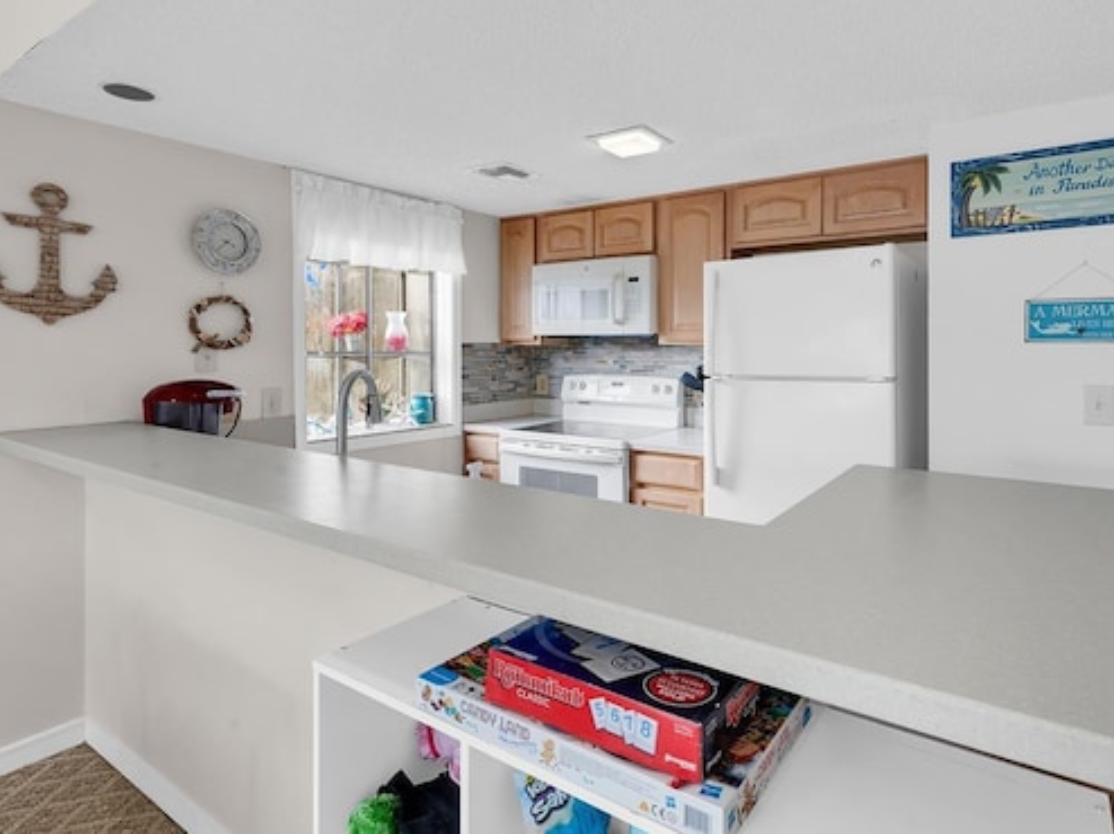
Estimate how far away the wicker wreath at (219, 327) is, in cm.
260.4
